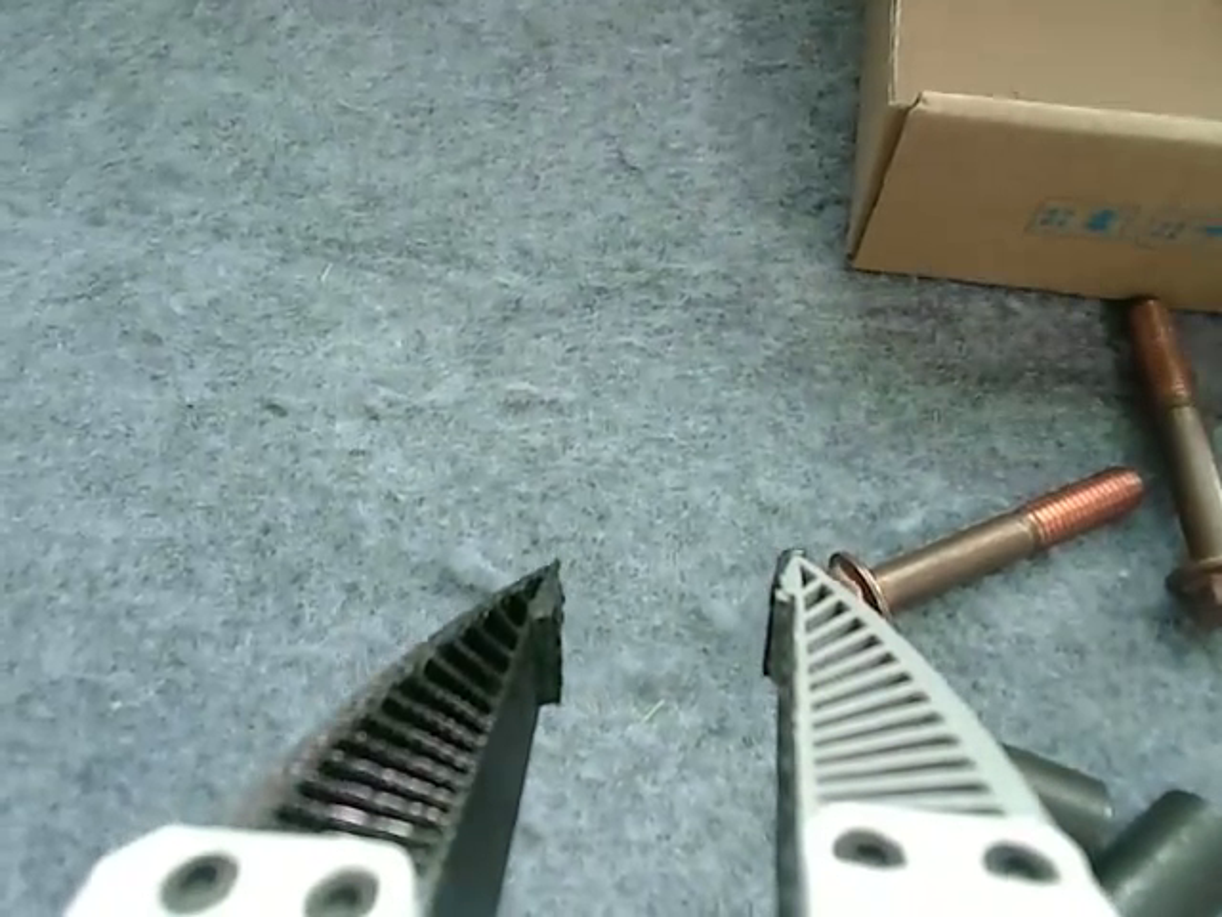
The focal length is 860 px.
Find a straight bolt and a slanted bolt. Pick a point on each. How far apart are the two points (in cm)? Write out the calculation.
Straight bolt: pixel (1194, 469), depth ≈ 17.8 cm
Slanted bolt: pixel (991, 539), depth ≈ 17.4 cm
Difference in the image plane ≈ 4.5 cm
Depth difference = 17.8 − 17.4 = 0.4 cm
Straight-line distance = √(difference in the image plane² + depth difference²) = √(4.5² + 0.4²) = 4.5 cm
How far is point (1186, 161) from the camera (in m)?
0.159
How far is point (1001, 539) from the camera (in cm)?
17.4
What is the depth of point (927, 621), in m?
0.177
